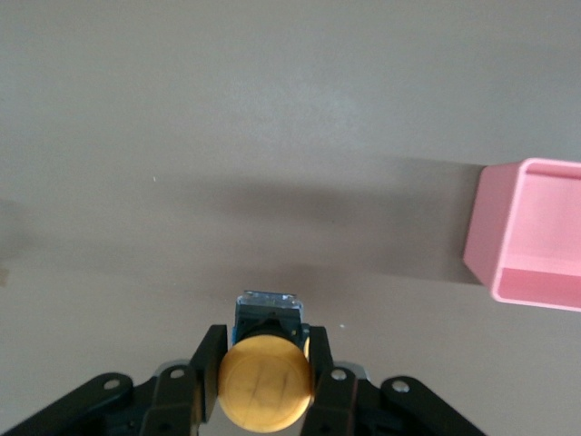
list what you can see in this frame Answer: A pink open box, a round yellow-orange object with a bluish clear-looking part behind it, and black gripper fingers, over a plain grey surface.
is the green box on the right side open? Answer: The box on the right is open, but it's pink, not green.
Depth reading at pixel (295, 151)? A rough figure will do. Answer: Approx. 32 centimeters
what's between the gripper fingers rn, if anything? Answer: a round yellow-orange object
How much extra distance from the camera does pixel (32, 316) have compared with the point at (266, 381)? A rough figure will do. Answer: Approx. 22 centimeters
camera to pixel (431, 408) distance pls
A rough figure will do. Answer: Approx. 10 centimeters
